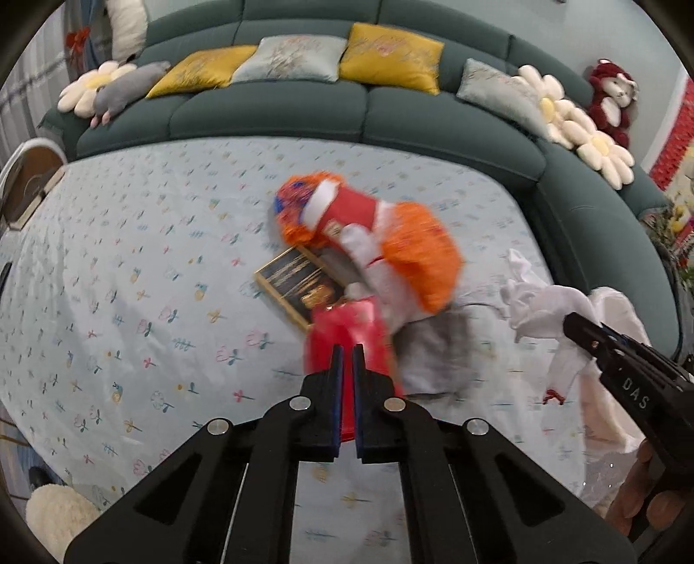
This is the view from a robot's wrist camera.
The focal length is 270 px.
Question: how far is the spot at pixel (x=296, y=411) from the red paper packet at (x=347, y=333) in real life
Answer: 7.0 centimeters

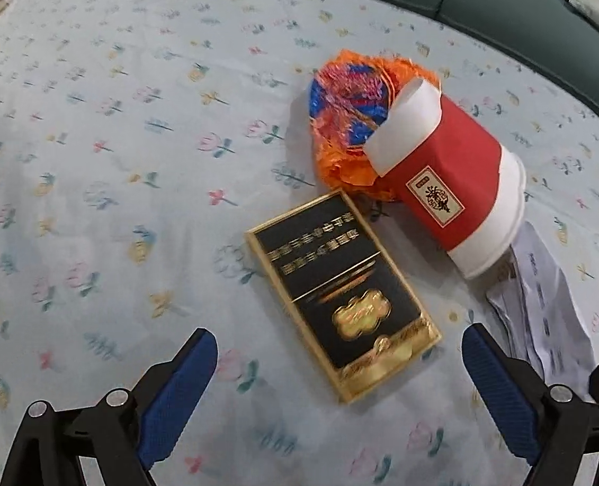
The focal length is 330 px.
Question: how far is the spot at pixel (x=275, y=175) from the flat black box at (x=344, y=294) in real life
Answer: 7.8 centimeters

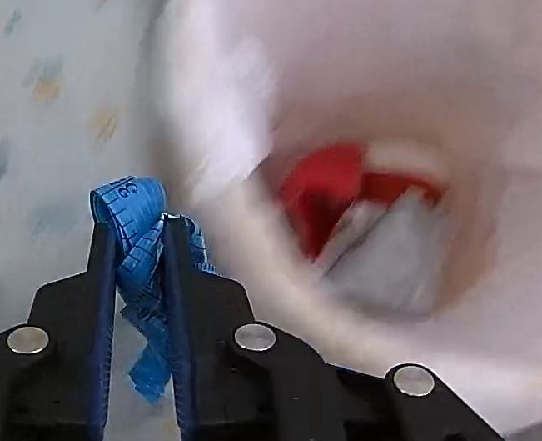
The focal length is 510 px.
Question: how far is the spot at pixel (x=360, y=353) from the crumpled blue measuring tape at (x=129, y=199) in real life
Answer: 7.5 centimeters

